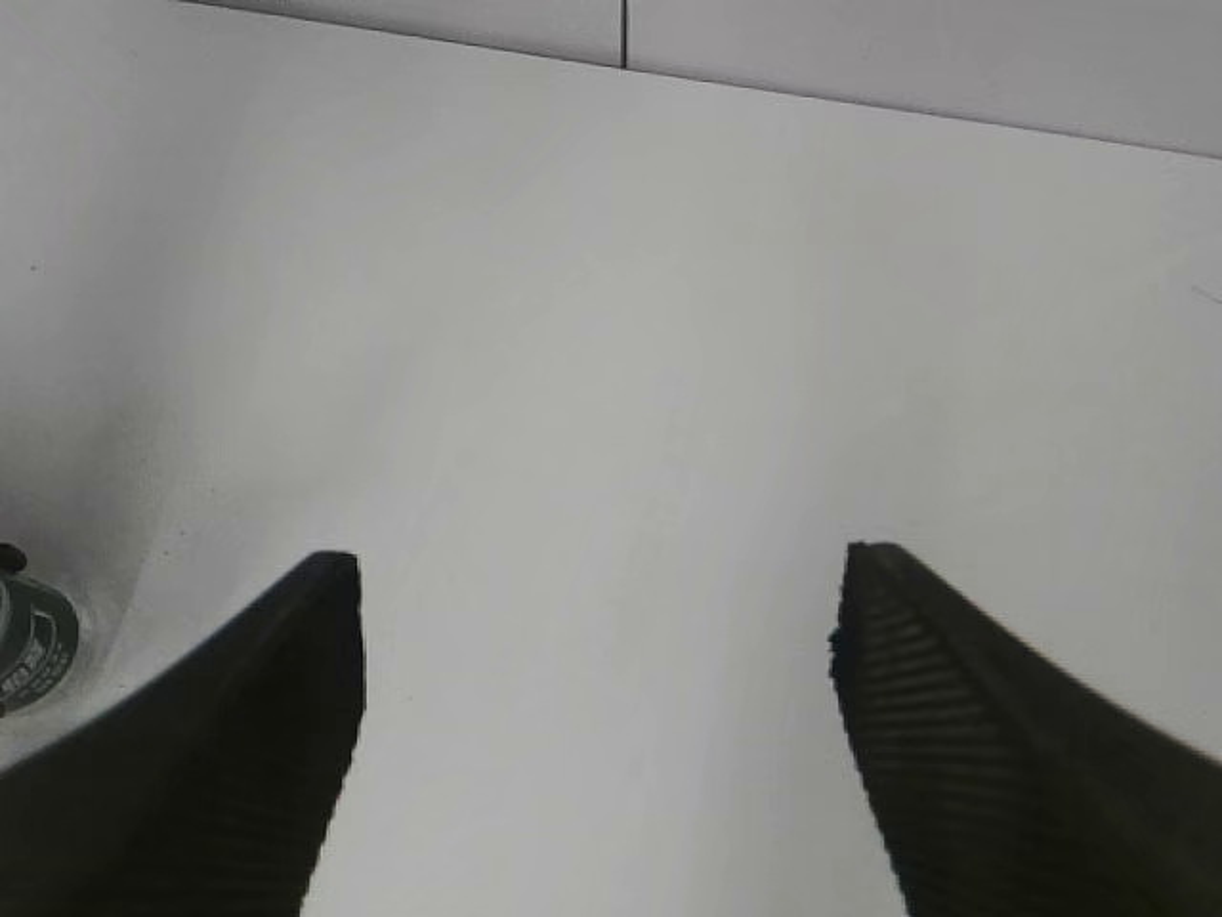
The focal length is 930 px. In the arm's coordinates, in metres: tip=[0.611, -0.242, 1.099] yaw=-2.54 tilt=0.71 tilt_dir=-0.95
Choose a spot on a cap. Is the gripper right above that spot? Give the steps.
Cap: at (21, 646)
Spot straight below the gripper: (605, 677)
Error right in the image ≈ -0.231 m
Error up in the image ≈ 0.014 m
Image right, in the arm's axes = (cos(yaw), sin(yaw)) = (cos(-2.54), sin(-2.54)) = (-0.824, -0.566)
Image up, in the arm's axes = (-sin(yaw), cos(yaw)) = (0.566, -0.824)
Move = error right × image right + error up × image up = -0.231 × (-0.824, -0.566) + 0.014 × (0.566, -0.824) = (0.198, 0.119) m
Goal = tip + move = (0.611, -0.242) + (0.198, 0.119) = (0.809, -0.123) m
Distance to move = √(0.198² + 0.119²) = 0.231 m
Lined up (within 0.02 m)? 0.231 ≥ 0.02, so no
